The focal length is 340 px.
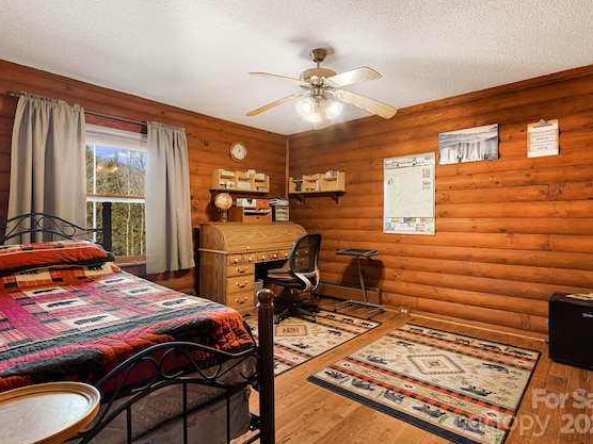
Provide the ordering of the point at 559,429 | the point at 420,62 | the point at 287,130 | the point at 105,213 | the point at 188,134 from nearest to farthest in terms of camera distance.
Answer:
the point at 559,429, the point at 420,62, the point at 105,213, the point at 188,134, the point at 287,130

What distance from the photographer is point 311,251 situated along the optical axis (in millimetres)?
3721

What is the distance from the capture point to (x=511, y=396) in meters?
2.17

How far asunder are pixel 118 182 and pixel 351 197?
9.33 feet

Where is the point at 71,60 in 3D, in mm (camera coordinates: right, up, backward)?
(-1861, 1345, -2828)

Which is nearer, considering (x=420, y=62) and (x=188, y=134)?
(x=420, y=62)

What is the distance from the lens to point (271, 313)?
140cm

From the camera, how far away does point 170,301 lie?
1882 mm

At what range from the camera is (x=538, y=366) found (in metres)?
2.60

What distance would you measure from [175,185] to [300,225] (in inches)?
77.3

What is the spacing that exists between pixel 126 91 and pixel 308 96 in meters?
2.07

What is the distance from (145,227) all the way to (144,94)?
56.4 inches

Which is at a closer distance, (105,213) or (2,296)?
(2,296)

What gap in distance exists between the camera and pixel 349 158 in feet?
15.2

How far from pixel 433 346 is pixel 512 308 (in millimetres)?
971

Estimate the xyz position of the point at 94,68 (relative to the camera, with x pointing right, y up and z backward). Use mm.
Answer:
(-1770, 1346, -2985)

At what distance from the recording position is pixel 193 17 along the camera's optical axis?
87.1 inches

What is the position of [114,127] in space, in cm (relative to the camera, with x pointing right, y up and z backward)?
(-189, 99, -355)

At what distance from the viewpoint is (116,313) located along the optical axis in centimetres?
167

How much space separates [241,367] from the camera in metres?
1.55

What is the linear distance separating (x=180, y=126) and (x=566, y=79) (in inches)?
156

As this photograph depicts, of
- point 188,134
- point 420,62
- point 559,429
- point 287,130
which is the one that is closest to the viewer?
point 559,429

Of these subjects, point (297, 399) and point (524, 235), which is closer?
point (297, 399)
